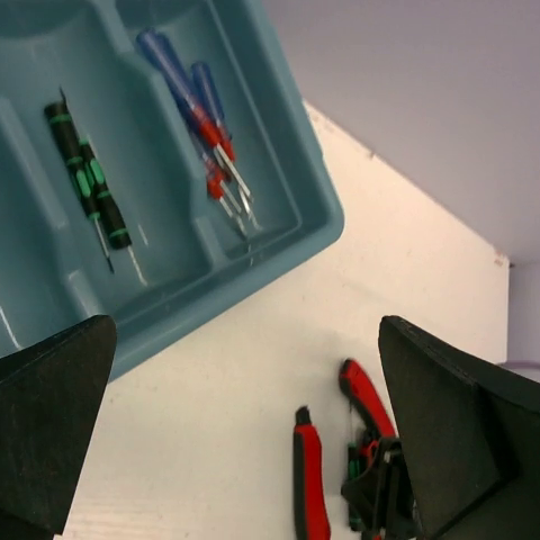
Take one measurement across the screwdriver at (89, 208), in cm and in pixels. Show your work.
True size ≈ 14.6 cm
Edges: (53, 103), (112, 273)
Size in the image = sqrt((112 - 53)^2 + (273 - 103)^2) = 180 px
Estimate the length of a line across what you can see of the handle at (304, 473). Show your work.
True size ≈ 2.9 cm
Edges: (294, 475), (321, 472)
Size in the image = sqrt((321 - 294)^2 + (475 - 472)^2) = 27 px
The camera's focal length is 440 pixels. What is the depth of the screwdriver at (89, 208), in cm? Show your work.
Depth = focal length * true size / size in the image = 440 * 14.6 / 180 = 35.7 cm
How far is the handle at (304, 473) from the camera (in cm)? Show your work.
Depth = focal length * true size / size in the image = 440 * 2.9 / 27 = 47.3 cm
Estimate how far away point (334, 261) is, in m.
0.562
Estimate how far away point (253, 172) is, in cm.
45.9
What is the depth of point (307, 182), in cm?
43.8
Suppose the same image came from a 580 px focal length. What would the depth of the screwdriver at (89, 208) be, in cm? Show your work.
Depth = focal length * true size / size in the image = 580 * 14.6 / 180 = 47.0 cm
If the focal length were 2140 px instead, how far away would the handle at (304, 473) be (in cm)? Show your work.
Depth = focal length * true size / size in the image = 2140 * 2.9 / 27 = 229.9 cm
